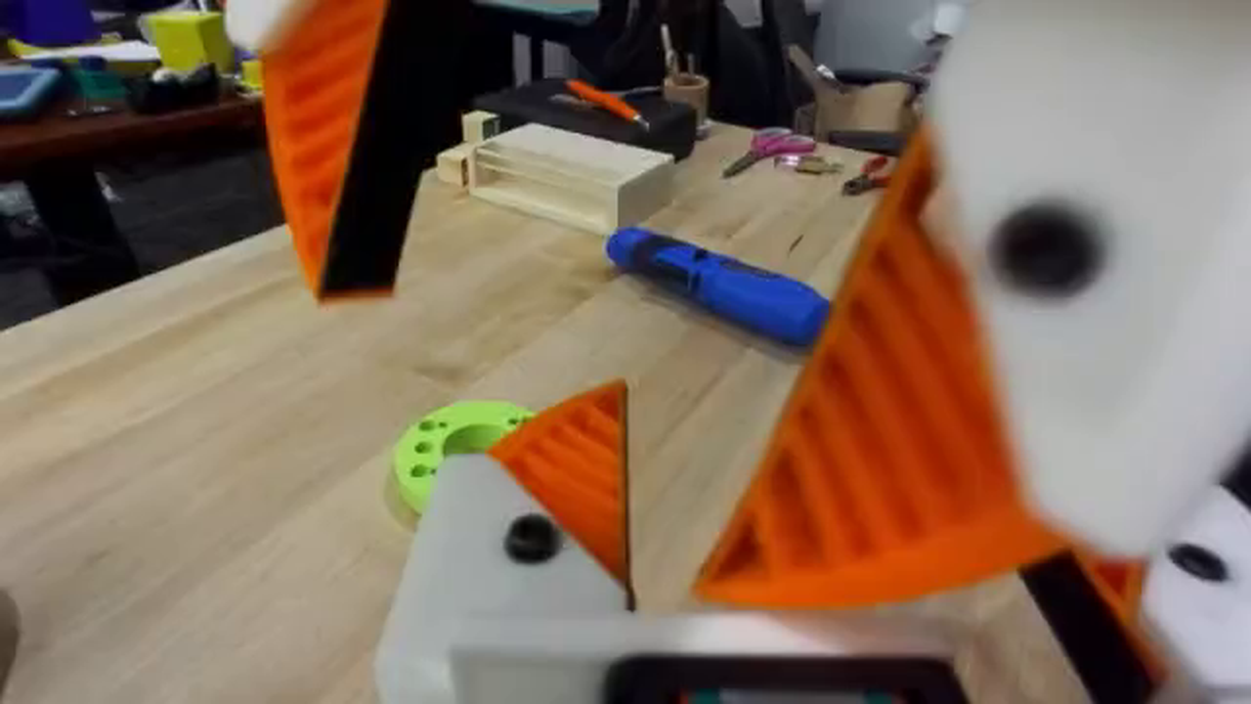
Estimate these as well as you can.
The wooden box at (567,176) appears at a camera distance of 69 cm.
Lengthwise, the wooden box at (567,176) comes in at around 24 cm.
